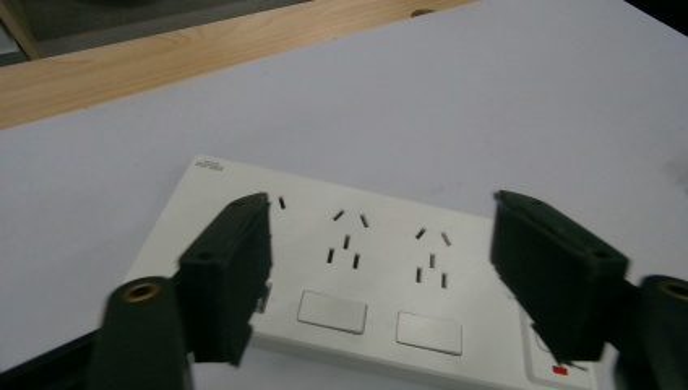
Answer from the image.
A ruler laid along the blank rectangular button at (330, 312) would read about 0.03 m.
